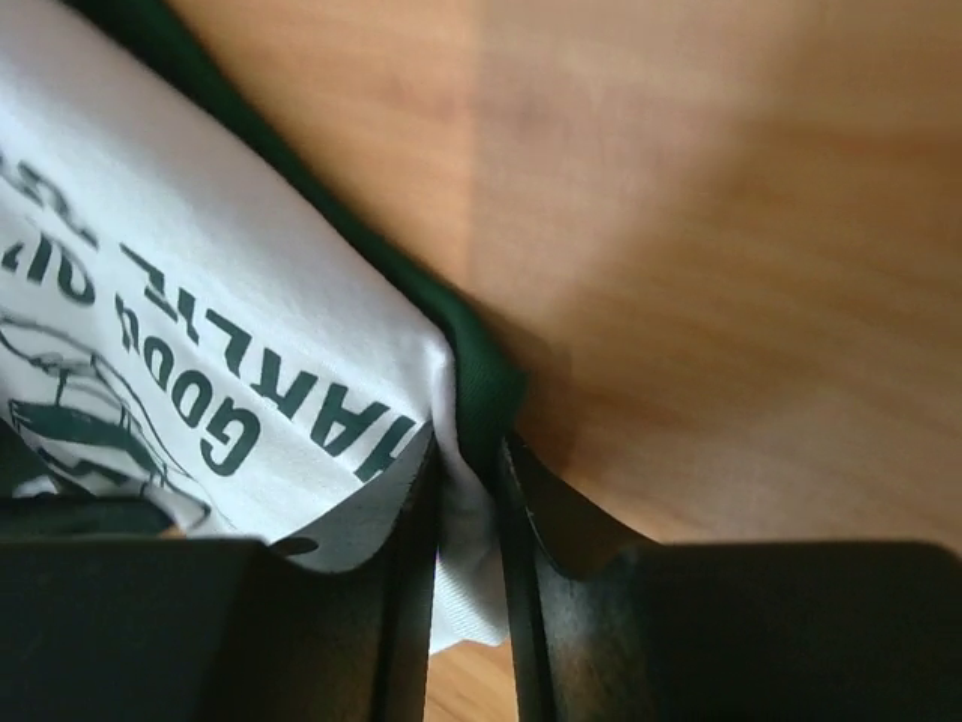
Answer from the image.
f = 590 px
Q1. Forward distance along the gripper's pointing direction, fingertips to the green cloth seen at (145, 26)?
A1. Around 57 millimetres forward.

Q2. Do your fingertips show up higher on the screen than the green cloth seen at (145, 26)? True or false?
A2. False.

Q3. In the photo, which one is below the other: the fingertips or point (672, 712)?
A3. Point (672, 712) appears below the fingertips in the photo.

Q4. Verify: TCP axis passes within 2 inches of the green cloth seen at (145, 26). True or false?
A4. False.

